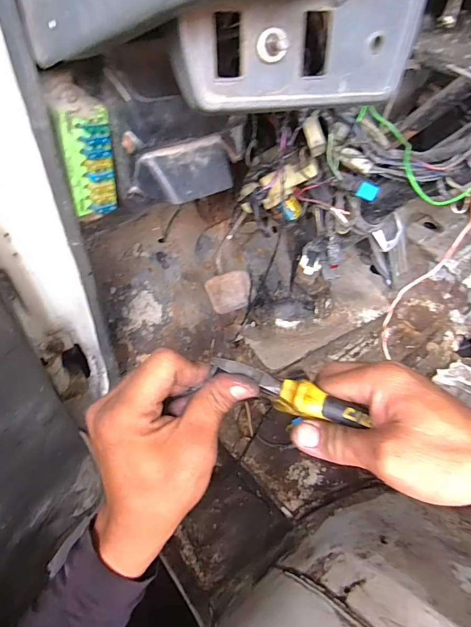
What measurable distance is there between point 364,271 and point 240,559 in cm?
55.7

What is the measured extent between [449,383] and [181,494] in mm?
527

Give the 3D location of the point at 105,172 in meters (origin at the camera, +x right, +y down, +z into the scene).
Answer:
(-0.109, -0.119, 0.329)

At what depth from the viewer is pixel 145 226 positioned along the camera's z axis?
676mm

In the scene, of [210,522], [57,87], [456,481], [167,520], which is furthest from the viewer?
[210,522]

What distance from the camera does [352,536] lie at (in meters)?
0.35

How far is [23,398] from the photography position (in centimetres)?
35.0

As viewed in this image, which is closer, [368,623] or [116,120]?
[368,623]

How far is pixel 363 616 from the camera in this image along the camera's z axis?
0.27m

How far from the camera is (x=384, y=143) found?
0.38m

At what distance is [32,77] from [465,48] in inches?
15.41

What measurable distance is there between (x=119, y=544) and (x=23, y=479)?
160 millimetres

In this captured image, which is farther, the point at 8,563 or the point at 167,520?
the point at 8,563

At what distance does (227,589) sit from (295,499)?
0.13 m

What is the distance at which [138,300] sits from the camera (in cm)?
60.0

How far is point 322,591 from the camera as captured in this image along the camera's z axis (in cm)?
30.1

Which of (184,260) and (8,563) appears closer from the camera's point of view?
(8,563)

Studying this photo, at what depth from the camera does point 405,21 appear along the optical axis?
21.6 centimetres

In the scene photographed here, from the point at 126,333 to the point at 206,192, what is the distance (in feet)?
1.01

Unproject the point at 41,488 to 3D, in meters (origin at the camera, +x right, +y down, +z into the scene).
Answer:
(-0.191, 0.172, 0.390)

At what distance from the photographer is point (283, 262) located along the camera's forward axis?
0.61 metres

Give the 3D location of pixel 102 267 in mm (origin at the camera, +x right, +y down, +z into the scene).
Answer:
(-205, -72, 604)

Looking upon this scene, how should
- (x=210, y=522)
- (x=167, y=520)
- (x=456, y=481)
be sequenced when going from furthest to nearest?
1. (x=210, y=522)
2. (x=167, y=520)
3. (x=456, y=481)
